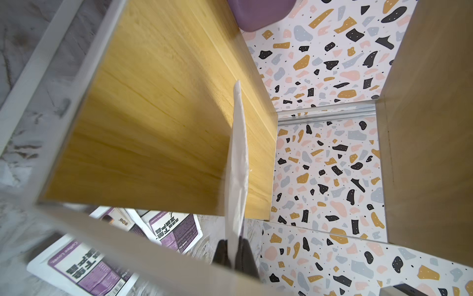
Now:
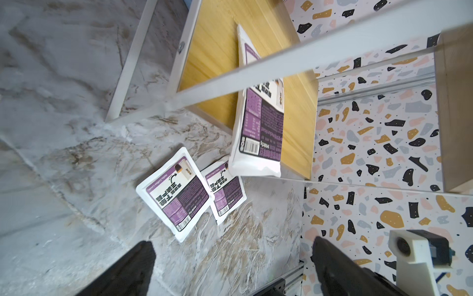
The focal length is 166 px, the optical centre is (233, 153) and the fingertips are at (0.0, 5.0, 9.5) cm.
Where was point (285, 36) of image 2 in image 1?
[243, 72]
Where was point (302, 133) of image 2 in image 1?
[262, 175]
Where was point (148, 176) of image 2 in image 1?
[53, 243]
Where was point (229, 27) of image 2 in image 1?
[165, 70]
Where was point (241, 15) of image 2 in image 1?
[184, 52]
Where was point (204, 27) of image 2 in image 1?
[115, 73]
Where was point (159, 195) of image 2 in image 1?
[72, 266]
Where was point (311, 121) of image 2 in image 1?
[270, 157]
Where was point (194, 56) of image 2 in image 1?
[93, 123]
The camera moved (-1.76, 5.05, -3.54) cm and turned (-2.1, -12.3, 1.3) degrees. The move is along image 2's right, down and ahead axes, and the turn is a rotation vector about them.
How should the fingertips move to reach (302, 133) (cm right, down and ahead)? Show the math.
In image 1: (262, 175)
Lens distortion: small, but non-square pixels can throw off triangulation
Depth ≈ 27.2 cm
Right of the camera ≈ 11.3 cm
Down from the camera ≈ -3.1 cm
Offset = (right, down, depth) - fingertips = (11.3, -3.1, 27.2) - (0.0, 5.0, 9.5) = (11.3, -8.1, 17.7) cm
If I closed now, would that point be between the fingertips? no
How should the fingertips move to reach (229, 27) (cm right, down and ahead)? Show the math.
In image 1: (165, 70)
Lens distortion: small, but non-square pixels can throw off triangulation
Depth ≈ 14.4 cm
Right of the camera ≈ -0.4 cm
Down from the camera ≈ -10.3 cm
Offset = (right, down, depth) - fingertips = (-0.4, -10.3, 14.4) - (0.0, 5.0, 9.5) = (-0.4, -15.3, 4.9) cm
If I closed now, would that point be between the fingertips? no
